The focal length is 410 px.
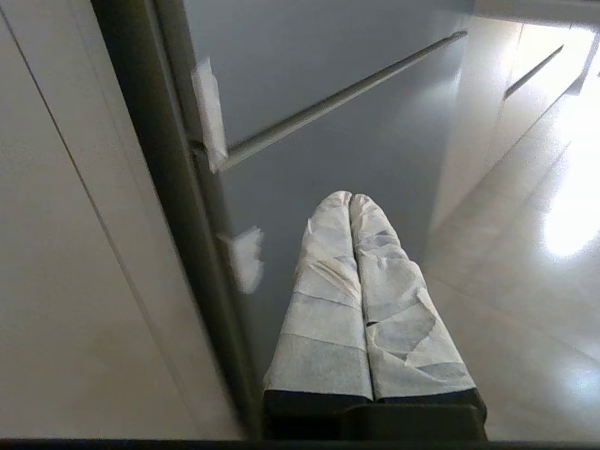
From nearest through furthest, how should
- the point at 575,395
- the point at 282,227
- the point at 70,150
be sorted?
the point at 70,150, the point at 282,227, the point at 575,395

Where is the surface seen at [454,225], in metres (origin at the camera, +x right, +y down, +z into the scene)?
(0.600, 0.000, 1.557)

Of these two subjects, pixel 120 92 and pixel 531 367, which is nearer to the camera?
pixel 120 92

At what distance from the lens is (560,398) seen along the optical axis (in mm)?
1080

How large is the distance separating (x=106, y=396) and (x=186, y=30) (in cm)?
46.3

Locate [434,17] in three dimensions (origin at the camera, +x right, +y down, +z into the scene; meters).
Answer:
(0.230, -0.354, 0.687)

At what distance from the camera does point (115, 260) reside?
1.537 ft

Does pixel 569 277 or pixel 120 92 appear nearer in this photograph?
pixel 120 92

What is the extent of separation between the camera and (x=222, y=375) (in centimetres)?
75.4

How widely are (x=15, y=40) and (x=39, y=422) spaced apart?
16.19 inches

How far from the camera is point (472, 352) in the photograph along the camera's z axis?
1.188 m

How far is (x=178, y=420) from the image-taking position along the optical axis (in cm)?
68.5

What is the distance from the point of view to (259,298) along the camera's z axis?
0.590 m

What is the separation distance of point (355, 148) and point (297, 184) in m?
0.134

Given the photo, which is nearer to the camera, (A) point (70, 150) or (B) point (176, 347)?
(A) point (70, 150)

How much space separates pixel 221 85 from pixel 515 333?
1.207m

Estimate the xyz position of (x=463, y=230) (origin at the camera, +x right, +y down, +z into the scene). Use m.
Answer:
(0.630, 0.022, 1.546)

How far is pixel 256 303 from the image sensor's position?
0.594 m

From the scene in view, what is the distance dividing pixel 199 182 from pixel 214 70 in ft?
0.452

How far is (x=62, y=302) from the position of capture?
438 millimetres

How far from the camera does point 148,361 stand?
57.2 centimetres

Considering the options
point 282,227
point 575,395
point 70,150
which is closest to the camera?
point 70,150

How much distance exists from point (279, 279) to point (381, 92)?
1.081ft
